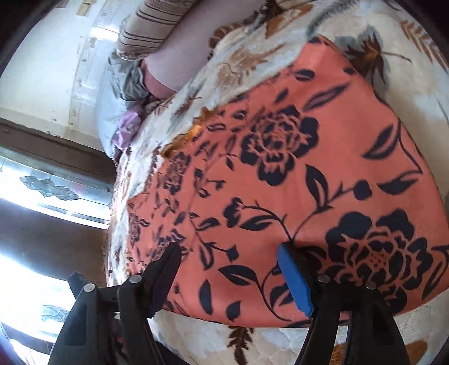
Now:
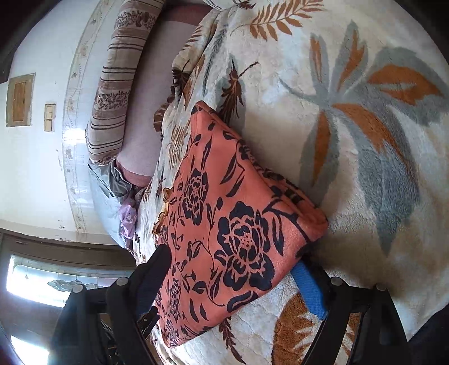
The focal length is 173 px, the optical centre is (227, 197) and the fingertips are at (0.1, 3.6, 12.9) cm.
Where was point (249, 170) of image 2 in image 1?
[428, 179]
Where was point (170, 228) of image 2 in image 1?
[196, 161]
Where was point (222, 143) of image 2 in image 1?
[368, 102]
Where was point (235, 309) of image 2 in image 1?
[295, 326]
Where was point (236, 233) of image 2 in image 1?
[372, 245]
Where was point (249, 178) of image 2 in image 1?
[428, 189]
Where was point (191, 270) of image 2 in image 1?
[231, 243]
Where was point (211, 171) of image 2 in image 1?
[335, 125]
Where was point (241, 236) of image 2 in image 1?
[376, 251]
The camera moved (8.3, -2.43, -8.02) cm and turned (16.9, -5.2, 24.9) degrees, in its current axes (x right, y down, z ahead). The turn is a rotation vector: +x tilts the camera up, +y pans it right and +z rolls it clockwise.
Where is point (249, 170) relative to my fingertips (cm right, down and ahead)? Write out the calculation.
In image 1: (428, 179)
Lens distortion: too large to triangulate
Estimated depth ≈ 12.4 cm
Right of the camera = (x - centre x) * depth / focal length = (249 - 227) * 12.4 / 173 = 1.6 cm
Down from the camera = (y - centre y) * depth / focal length = (170 - 197) * 12.4 / 173 = -1.9 cm
From the fingertips = (right, down, depth) - fingertips = (1.6, -1.9, 12.4) - (0.1, 3.6, 12.9) = (1.5, -5.5, -0.5) cm
If I closed now, would that point be between the fingertips? no
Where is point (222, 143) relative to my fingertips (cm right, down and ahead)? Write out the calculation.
In image 1: (368, 102)
Lens distortion: too large to triangulate
Estimated depth ≈ 16.4 cm
Right of the camera ≈ -0.5 cm
Down from the camera ≈ -5.3 cm
From the fingertips = (right, down, depth) - fingertips = (-0.5, -5.3, 16.4) - (0.1, 3.6, 12.9) = (-0.6, -8.9, 3.5) cm
If I closed now, would that point be between the fingertips? no
